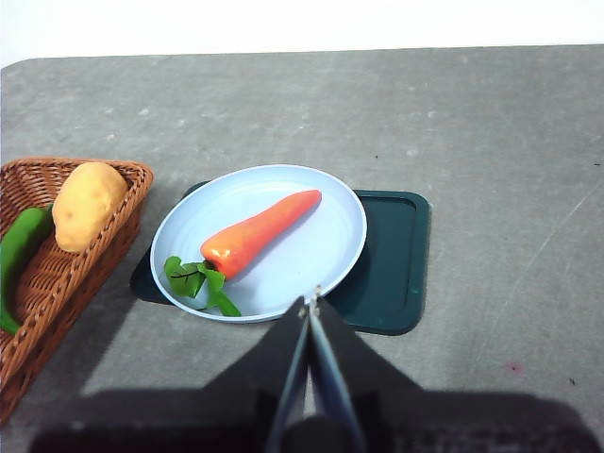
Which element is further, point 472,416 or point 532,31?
point 532,31

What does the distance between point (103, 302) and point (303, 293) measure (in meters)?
0.191

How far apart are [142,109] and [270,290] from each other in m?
0.448

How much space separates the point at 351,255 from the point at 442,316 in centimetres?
8.9

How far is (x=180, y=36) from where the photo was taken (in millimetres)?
790

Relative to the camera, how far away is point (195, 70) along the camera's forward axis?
75.8 centimetres

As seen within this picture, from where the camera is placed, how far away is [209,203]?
1.482 ft

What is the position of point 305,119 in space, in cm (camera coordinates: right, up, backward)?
(-0.6, 14.8, -59.4)

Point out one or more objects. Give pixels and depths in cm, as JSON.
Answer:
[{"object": "carrot", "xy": [260, 232], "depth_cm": 38.9}, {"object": "blue plate", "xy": [330, 256], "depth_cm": 39.5}]

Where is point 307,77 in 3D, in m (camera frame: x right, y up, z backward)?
(-0.004, 0.236, -0.682)

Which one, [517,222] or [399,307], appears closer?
[399,307]

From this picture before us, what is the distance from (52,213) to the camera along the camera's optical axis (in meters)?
0.409

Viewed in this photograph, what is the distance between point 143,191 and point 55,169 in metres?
0.128

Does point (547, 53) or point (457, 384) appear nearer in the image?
point (457, 384)

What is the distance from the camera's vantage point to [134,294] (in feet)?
1.322

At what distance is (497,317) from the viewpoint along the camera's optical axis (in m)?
0.341

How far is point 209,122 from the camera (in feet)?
2.037

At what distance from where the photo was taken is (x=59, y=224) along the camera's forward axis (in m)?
0.396
